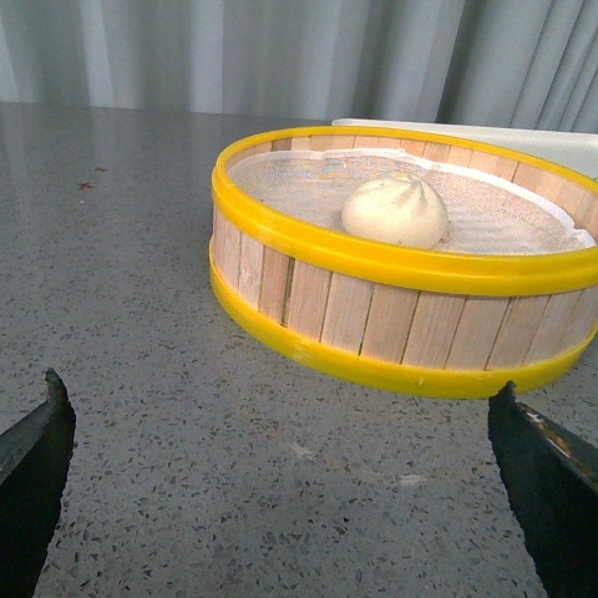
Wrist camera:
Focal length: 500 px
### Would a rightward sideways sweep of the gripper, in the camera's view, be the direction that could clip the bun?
yes

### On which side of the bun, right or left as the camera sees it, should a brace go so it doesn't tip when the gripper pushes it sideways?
right

